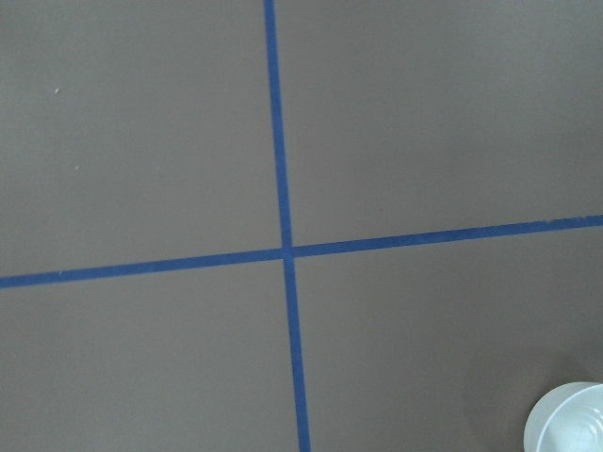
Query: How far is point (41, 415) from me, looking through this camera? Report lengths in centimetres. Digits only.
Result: 38.9
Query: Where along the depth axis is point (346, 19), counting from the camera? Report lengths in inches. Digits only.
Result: 15.9
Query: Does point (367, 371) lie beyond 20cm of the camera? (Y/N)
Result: Y.
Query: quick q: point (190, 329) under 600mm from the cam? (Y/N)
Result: Y.
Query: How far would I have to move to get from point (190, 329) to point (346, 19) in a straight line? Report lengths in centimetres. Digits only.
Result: 31.7
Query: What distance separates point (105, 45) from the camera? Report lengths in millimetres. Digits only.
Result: 407
